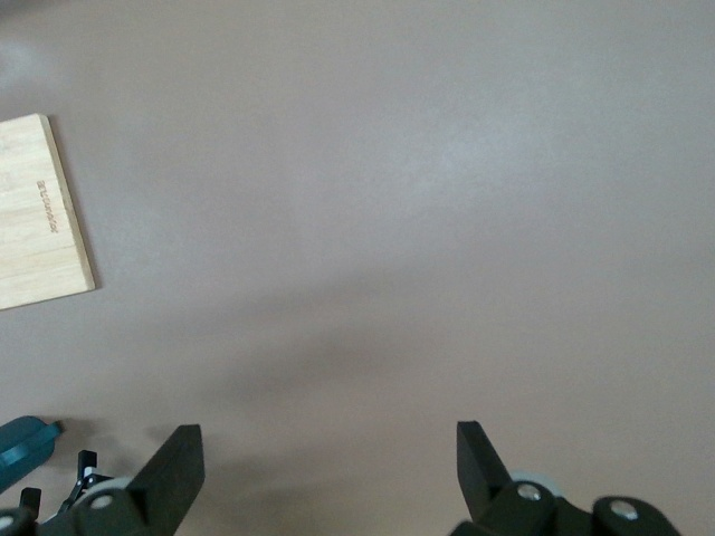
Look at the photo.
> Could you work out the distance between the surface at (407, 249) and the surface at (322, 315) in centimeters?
Just about 14.2 cm.
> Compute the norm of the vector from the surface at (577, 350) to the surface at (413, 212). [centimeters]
My estimate is 27.6 cm.
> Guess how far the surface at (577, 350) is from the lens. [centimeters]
Close to 55.5 cm.
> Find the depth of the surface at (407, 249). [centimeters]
Close to 55.5 cm.
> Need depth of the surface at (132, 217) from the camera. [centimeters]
Around 57.8 cm.
